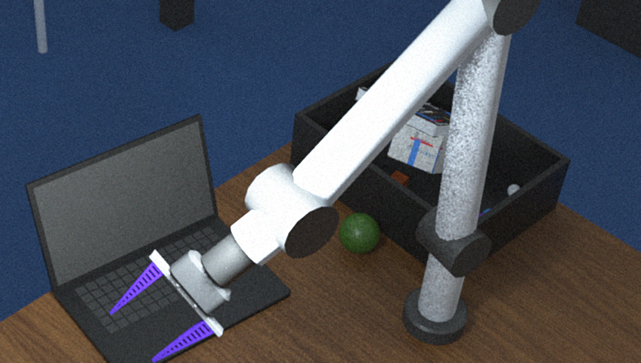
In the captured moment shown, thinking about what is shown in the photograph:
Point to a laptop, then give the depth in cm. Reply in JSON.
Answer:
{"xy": [119, 234], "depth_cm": 187.3}

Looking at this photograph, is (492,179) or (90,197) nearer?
(90,197)

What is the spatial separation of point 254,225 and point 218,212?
0.667 metres

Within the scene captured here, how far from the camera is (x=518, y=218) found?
78.77 inches

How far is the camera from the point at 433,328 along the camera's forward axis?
1.820 metres

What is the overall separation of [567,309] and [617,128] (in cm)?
176.2

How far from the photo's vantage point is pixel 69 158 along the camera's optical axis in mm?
3224

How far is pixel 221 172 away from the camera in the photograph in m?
3.239

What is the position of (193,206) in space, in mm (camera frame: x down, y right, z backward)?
(42, -218, -1952)

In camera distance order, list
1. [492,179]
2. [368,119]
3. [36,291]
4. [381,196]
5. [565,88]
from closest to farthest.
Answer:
[368,119] → [381,196] → [492,179] → [36,291] → [565,88]

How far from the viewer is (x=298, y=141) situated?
2081 mm

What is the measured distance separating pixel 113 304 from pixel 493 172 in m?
0.773

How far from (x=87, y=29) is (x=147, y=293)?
2.011m

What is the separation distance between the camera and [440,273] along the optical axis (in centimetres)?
175.9

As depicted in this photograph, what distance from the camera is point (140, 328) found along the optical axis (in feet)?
5.882

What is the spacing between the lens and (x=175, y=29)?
12.182 ft

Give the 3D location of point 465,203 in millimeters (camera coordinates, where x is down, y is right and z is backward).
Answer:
(31, 209, -1648)

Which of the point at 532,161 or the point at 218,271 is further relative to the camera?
the point at 532,161
